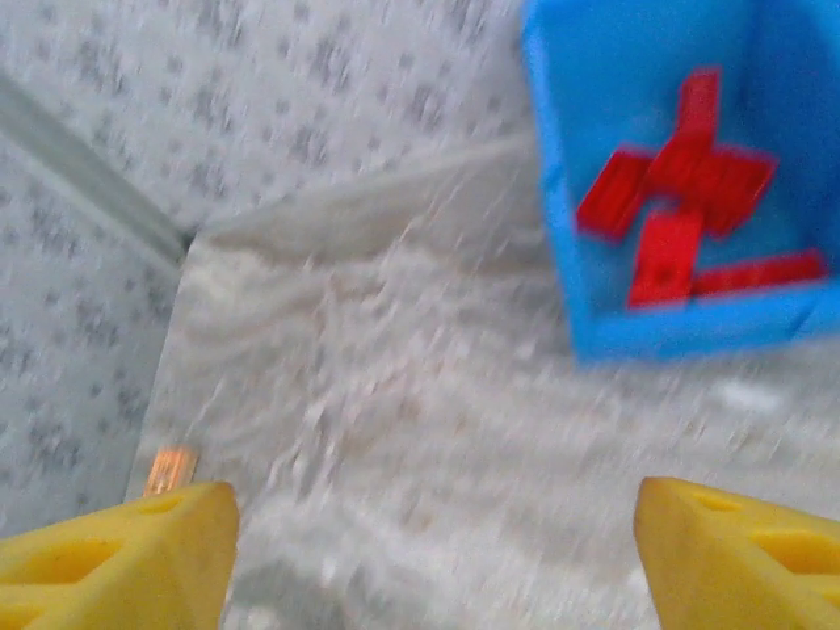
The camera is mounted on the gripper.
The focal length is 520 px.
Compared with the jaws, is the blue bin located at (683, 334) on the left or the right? right
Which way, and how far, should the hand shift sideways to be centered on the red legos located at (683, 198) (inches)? 6.3 in right
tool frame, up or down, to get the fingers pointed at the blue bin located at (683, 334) down
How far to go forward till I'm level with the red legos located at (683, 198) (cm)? 26.0 cm
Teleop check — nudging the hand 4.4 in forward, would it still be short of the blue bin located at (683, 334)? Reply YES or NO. YES
